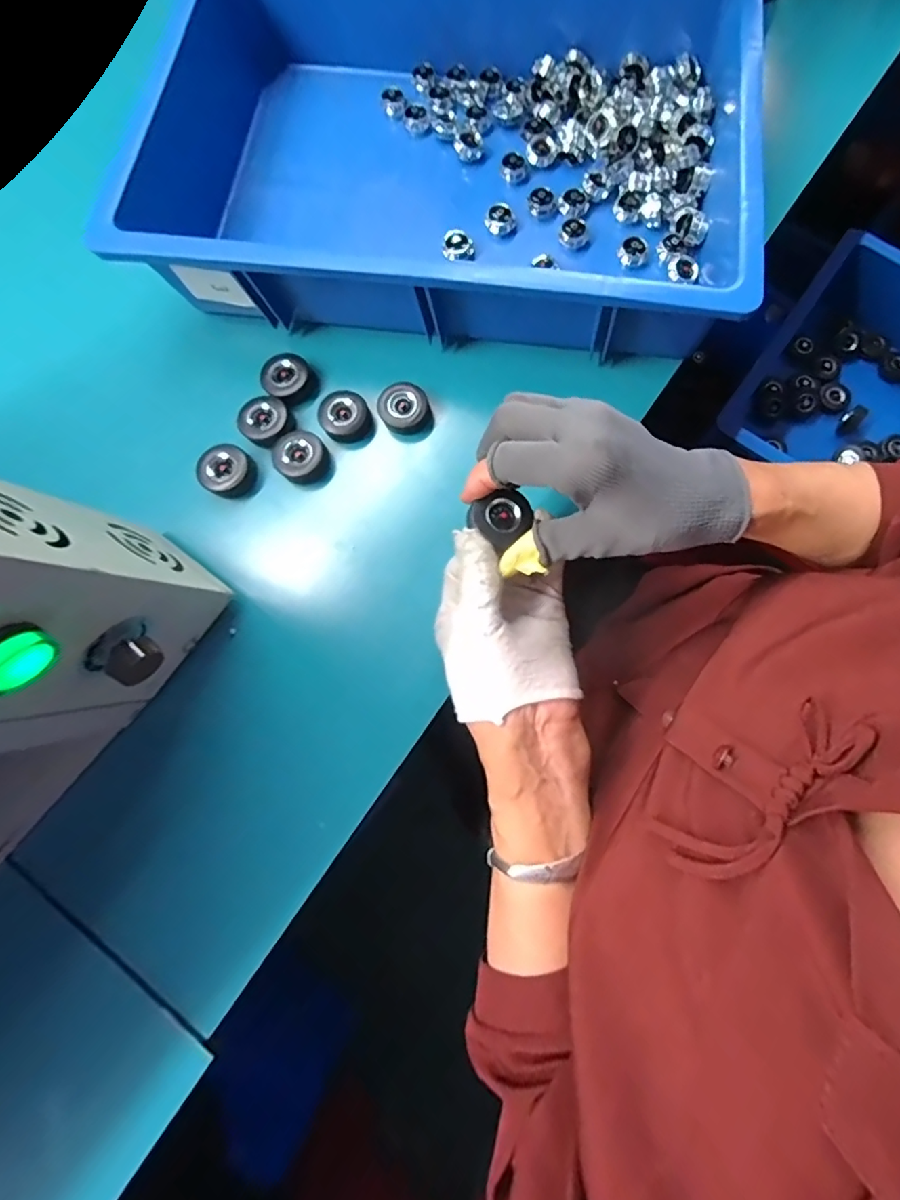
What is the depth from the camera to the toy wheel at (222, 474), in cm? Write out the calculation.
Opposite edges: (195, 471), (256, 471)
Real size across the line of sight ≈ 4.6 cm
Size in the image = 256 - 195 = 61 px
Focal length ≈ 540 px
Distance from the camera = focal length * real size / size in the image = 540 * 4.6 / 61 = 40.7 cm
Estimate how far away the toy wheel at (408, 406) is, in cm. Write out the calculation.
Opposite edges: (377, 410), (432, 410)
Real size across the line of sight ≈ 4.3 cm
Size in the image = 432 - 377 = 55 px
Distance from the camera = focal length * real size / size in the image = 540 * 4.3 / 55 = 42.2 cm
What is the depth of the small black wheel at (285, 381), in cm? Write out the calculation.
Opposite edges: (259, 379), (319, 379)
Real size across the line of sight ≈ 4.7 cm
Size in the image = 319 - 259 = 60 px
Distance from the camera = focal length * real size / size in the image = 540 * 4.7 / 60 = 42.3 cm
